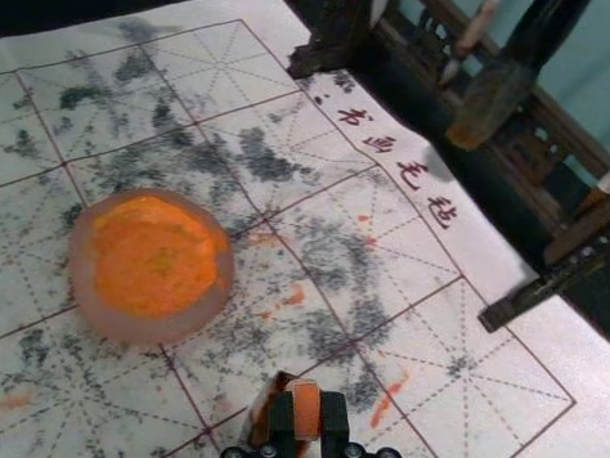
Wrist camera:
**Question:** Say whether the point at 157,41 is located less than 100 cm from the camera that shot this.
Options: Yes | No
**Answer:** Yes

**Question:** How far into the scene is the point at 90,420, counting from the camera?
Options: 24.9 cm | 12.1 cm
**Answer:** 24.9 cm

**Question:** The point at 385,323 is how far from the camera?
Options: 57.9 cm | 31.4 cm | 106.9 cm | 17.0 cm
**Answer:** 31.4 cm

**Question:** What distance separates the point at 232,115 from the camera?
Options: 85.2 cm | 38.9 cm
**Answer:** 38.9 cm

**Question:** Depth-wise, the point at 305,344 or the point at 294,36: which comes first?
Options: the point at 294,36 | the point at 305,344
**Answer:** the point at 305,344

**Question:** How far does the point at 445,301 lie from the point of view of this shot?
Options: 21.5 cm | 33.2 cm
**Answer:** 33.2 cm

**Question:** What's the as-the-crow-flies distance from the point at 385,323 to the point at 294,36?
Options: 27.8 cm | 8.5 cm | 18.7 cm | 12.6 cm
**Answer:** 27.8 cm

